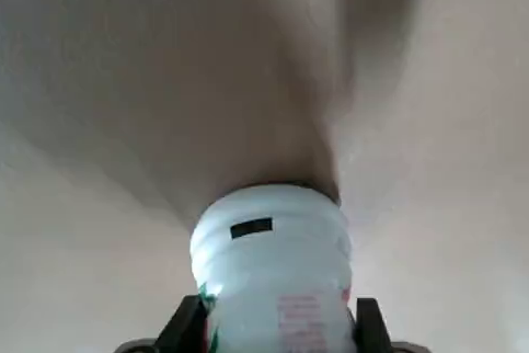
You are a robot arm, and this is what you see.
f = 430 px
How much should the hand move up or down, in its own frame, to line up with the white bottle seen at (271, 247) (m)? Roughly is fine. Format: JSON Count up as positive.
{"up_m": 0.03}
